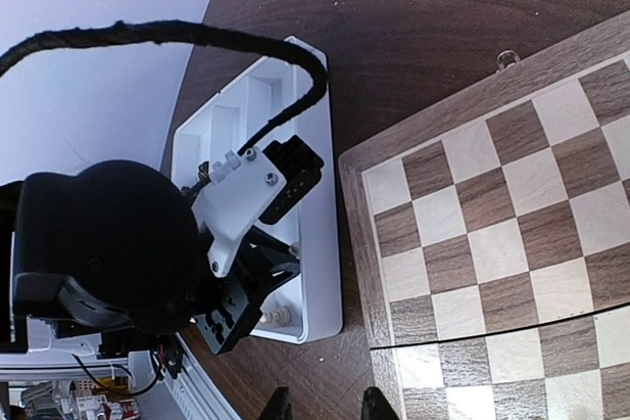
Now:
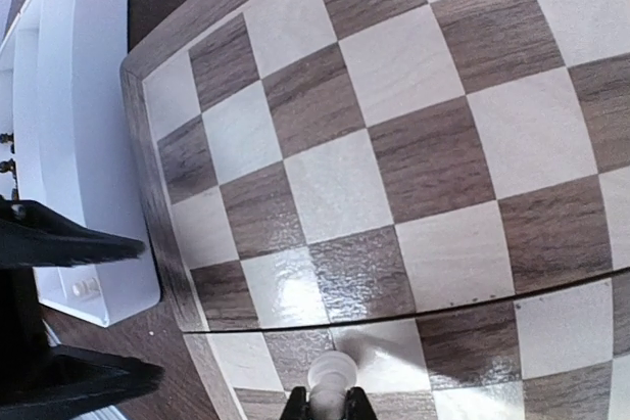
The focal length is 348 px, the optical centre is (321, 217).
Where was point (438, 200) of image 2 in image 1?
[553, 257]
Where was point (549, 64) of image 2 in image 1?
[613, 180]
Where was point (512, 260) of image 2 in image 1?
[592, 290]
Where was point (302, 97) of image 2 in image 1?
[480, 197]
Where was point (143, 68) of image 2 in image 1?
[362, 164]
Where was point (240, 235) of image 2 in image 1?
[433, 279]
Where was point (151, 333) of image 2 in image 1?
[321, 359]
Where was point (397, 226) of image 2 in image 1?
[531, 272]
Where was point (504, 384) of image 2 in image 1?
[589, 372]
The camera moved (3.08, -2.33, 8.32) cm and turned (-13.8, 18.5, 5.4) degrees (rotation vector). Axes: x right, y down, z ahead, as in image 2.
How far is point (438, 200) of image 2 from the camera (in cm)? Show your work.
Same point in image 1: (553, 257)
Lens distortion: too large to triangulate
Depth by eye ≈ 9.3 cm
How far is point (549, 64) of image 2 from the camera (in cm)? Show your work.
Same point in image 1: (613, 180)
Lens distortion: too large to triangulate
Depth by eye ≈ 7.3 cm
